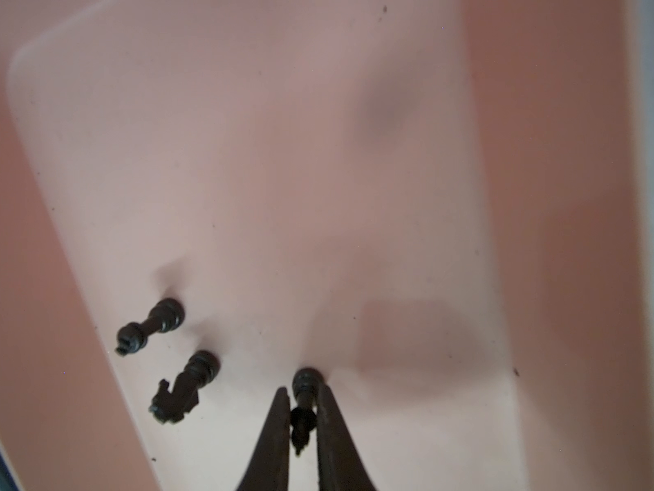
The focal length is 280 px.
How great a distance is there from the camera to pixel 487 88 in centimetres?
8.3

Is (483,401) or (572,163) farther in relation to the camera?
(483,401)

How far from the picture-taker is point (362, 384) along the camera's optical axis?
0.111 m

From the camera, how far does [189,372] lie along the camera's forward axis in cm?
10.3

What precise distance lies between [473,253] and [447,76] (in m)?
0.053

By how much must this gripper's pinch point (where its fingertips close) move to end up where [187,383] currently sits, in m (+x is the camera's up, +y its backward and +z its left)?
(0.002, -0.005, 0.042)

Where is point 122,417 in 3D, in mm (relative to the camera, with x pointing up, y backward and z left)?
(-78, -124, 99)

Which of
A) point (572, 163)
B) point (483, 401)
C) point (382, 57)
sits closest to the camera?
point (572, 163)

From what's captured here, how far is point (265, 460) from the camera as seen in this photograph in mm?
63

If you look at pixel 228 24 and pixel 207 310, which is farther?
pixel 207 310

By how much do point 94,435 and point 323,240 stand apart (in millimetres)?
129

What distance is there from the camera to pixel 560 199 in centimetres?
6.9

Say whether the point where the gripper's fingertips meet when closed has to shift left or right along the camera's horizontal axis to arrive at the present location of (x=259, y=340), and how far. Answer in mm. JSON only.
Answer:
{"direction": "left", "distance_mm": 18}

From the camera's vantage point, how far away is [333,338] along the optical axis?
0.353ft

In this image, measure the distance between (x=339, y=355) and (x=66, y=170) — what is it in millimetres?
132

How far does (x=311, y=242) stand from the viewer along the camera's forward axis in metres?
0.101

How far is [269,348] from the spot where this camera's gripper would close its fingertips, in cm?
2.5

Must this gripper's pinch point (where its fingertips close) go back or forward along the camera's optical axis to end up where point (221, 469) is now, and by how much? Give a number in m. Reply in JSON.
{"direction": "forward", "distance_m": 0.034}

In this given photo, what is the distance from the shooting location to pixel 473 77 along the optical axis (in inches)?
3.37

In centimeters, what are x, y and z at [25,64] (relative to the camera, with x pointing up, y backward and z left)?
(6.7, -9.7, 11.9)

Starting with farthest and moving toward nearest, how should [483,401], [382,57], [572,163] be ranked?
[483,401] → [382,57] → [572,163]

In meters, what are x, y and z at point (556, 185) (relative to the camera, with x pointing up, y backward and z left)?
(0.013, -0.069, -0.052)

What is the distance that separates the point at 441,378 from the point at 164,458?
13.8 centimetres

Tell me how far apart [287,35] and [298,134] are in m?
0.028

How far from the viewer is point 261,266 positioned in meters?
0.104

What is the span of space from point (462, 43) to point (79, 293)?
173 mm

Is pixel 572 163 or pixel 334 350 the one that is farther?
pixel 334 350
